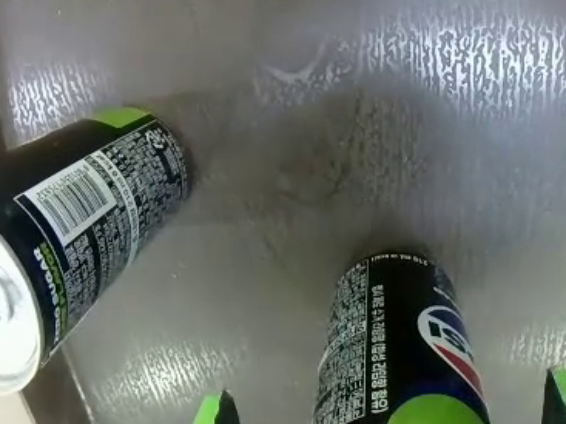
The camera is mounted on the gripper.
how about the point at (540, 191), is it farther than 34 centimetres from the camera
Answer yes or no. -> no
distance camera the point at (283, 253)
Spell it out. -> twenty-three centimetres
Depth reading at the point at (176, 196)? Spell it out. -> twenty centimetres
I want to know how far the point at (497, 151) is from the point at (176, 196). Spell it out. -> twelve centimetres
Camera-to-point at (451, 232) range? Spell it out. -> twenty-two centimetres
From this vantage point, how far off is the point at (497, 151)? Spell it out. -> twenty centimetres
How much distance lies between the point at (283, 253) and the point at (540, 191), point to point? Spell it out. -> eleven centimetres
